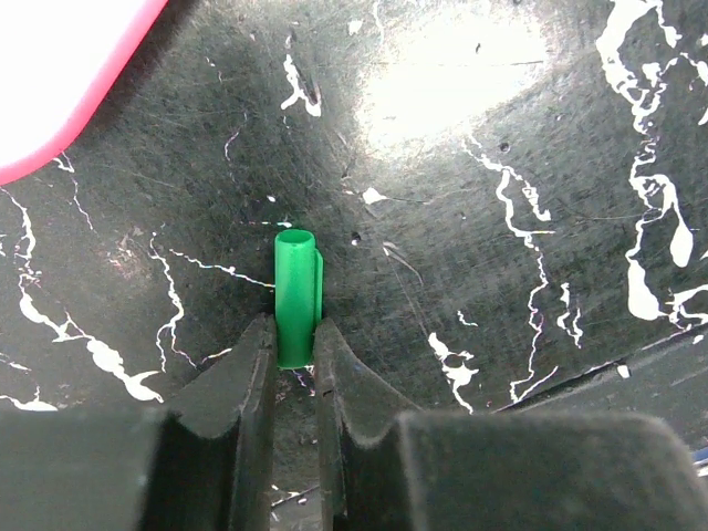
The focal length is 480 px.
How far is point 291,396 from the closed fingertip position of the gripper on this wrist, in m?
0.030

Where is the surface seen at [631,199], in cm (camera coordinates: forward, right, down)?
(14.8, 8.0, -1.9)

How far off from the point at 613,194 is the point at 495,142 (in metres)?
0.041

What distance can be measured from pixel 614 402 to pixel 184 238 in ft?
0.552

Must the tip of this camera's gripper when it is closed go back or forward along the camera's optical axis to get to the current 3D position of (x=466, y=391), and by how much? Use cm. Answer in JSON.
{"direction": "forward", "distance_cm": 2.5}

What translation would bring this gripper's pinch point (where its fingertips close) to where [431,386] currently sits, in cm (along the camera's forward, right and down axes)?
(2.2, 4.5, 2.3)

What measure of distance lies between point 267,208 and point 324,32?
1.84 inches

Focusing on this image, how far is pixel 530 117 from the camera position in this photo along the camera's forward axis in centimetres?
13.2

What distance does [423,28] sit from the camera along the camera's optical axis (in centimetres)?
11.8

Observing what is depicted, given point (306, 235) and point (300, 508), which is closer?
point (306, 235)

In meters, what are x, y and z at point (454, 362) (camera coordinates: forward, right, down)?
(0.167, 0.033, 0.033)

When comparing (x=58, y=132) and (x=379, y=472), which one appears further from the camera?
(x=58, y=132)

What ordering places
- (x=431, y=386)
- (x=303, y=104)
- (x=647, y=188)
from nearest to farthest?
(x=303, y=104) → (x=647, y=188) → (x=431, y=386)

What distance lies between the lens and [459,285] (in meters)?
0.153

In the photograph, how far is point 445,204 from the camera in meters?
0.140

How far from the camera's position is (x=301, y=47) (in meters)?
0.115

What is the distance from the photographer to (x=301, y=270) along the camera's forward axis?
130 millimetres

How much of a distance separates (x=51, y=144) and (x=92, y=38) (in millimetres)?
25

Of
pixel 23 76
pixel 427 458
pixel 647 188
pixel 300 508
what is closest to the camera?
pixel 427 458

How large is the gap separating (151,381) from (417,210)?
0.101 meters

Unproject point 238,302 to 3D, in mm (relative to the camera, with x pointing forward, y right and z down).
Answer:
(143, -35, 11)

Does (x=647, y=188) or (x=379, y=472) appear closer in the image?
(x=379, y=472)

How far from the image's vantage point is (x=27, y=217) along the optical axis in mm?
121

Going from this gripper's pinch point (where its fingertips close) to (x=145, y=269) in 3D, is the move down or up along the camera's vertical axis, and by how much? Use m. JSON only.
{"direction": "up", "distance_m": 0.018}

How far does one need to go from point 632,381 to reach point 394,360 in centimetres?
9.3

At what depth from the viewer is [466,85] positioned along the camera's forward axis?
126 millimetres

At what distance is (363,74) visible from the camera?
0.394ft
